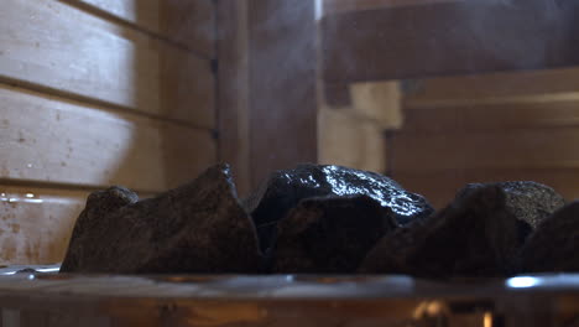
**Question:** Find the distance between pixel column 481, row 235 and the heated sauna rock at column 165, row 232. [millimetres]
**Answer:** 199 millimeters

**Question:** Quick one: depth of the heated sauna rock at column 165, row 232? [millimetres]
**Answer:** 713 millimeters

**Question:** the depth at pixel column 469, row 213? [millimetres]
**Answer:** 663 millimeters

**Question:** Distance of pixel column 481, row 235 from the lens? [millimetres]
**Answer:** 664 millimeters

**Question:** Length of the straight line joining pixel column 415, row 258 and pixel column 469, row 213? [millimetres]
**Answer:** 42 millimeters

**Question:** 2000 millimeters: is pixel column 379, row 228 farther than that from the camera? Return a boolean.
**Answer:** false

